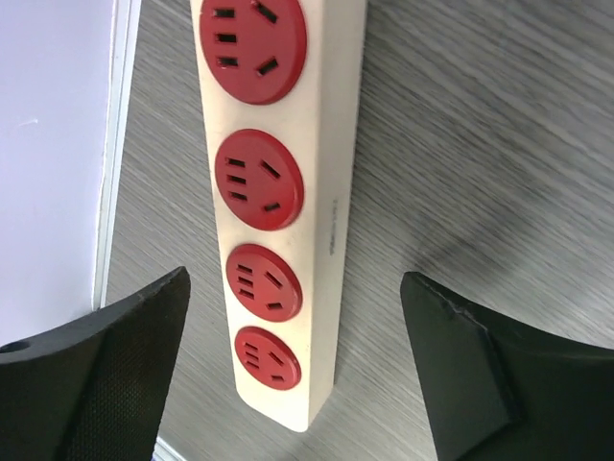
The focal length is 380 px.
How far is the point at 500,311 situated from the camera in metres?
0.144

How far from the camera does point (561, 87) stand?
0.342ft

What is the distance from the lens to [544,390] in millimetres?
65

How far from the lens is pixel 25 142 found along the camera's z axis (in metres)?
0.207

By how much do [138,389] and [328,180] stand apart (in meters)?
0.081

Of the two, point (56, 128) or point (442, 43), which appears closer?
point (442, 43)

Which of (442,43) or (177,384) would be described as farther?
(177,384)

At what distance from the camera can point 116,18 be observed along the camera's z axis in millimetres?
168

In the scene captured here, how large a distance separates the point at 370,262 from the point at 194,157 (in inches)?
3.83

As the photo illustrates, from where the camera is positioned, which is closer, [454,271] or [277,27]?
[277,27]

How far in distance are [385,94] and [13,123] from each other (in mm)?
192

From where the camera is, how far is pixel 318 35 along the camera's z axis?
0.092 metres

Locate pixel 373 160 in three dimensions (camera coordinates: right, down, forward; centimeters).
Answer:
(2.4, -2.7, 14.0)

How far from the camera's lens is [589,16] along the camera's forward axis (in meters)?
0.095

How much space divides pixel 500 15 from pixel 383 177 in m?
0.060

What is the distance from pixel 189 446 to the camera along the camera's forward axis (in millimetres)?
355

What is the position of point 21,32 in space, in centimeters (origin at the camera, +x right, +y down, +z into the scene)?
(-13.0, -9.1, 17.0)

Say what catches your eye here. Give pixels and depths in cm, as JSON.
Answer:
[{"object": "socket strip", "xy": [327, 192], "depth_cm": 12.3}, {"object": "side wall", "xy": [48, 143], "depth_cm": 21.7}]
